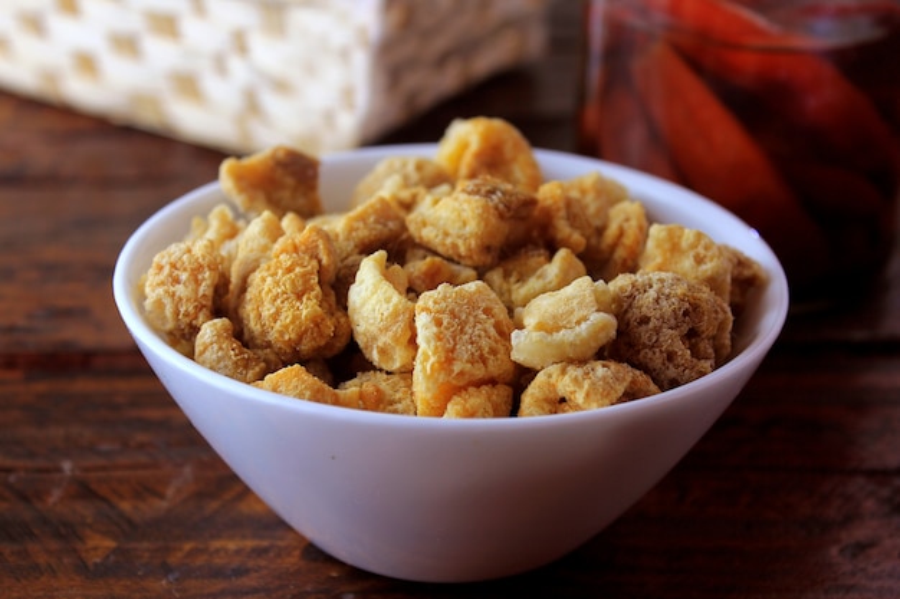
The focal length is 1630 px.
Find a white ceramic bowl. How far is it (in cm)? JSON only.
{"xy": [453, 461], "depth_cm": 31.8}
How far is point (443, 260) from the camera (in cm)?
36.5
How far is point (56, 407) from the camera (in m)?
0.433
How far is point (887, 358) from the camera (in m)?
0.470
